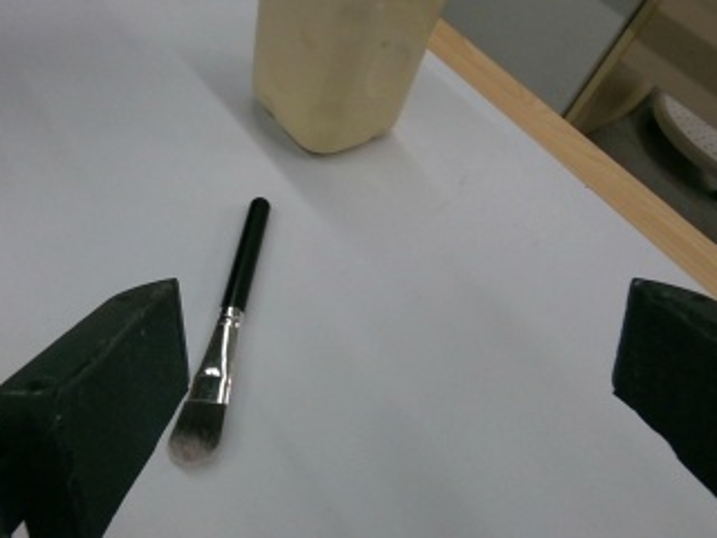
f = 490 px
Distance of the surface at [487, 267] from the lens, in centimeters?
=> Maybe 29.5 cm.
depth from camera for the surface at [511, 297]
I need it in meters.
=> The camera is 0.286 m from the surface at [511, 297].
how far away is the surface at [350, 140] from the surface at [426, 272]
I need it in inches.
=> I get 3.9 in.
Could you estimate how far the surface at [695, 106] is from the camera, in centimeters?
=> I'd say 121.0 cm.
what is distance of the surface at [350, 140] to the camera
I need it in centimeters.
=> Around 30.9 cm.
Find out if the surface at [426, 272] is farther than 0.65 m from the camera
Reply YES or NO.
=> NO.
